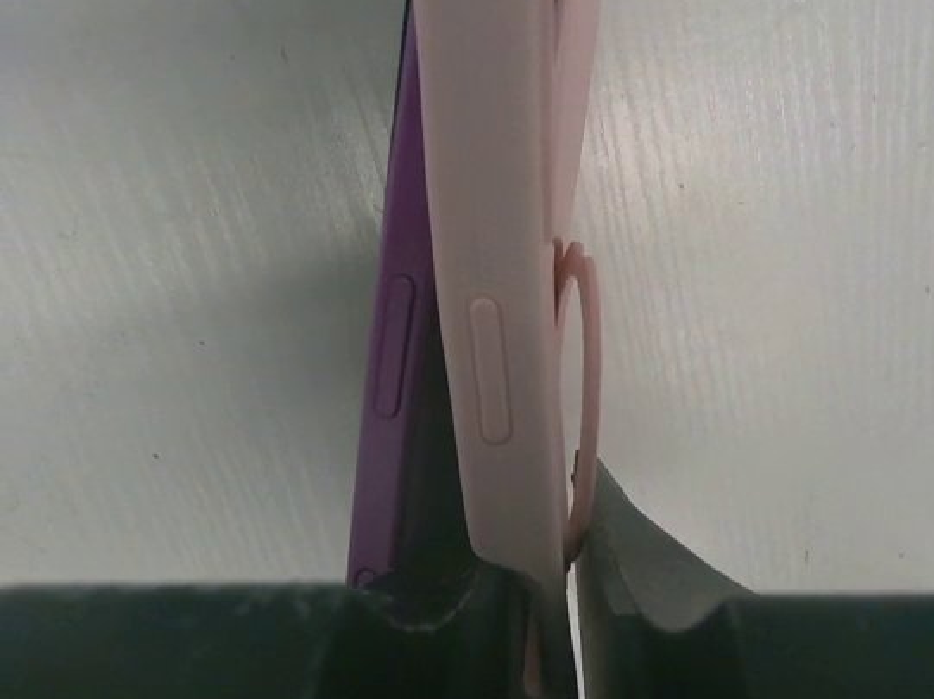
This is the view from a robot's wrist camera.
lateral offset of the phone located at column 394, row 365 from the gripper fingers?
Answer:
Left: 20 mm
How much left-right adjustment before the fingers are lined up with the pink case located at column 492, row 226?
Answer:
Left: 5 mm
